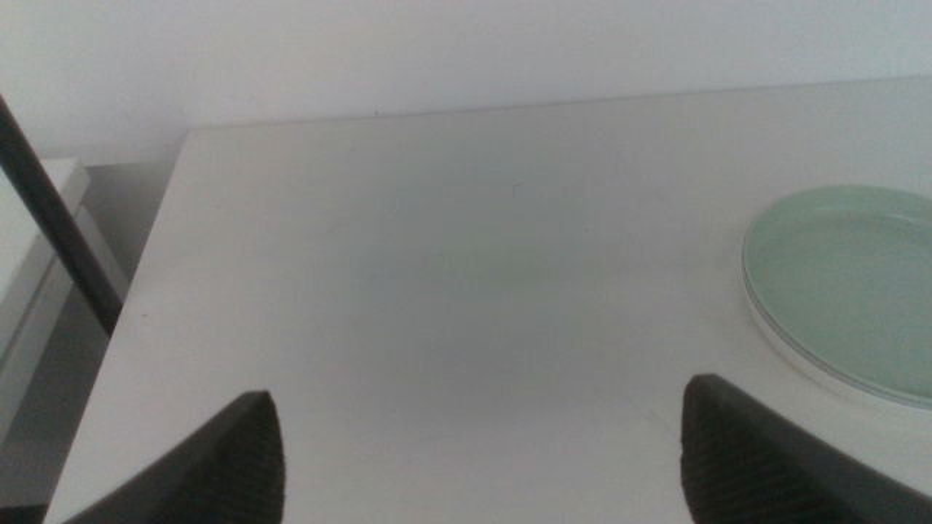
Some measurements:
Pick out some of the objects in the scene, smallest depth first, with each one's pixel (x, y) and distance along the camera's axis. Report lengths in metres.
1. black pole: [29, 166], 0.367 m
2. green plate: [842, 275], 0.444 m

